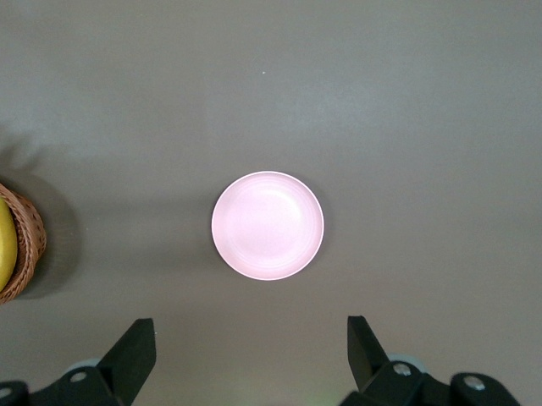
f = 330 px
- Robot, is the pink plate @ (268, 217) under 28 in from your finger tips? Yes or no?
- yes
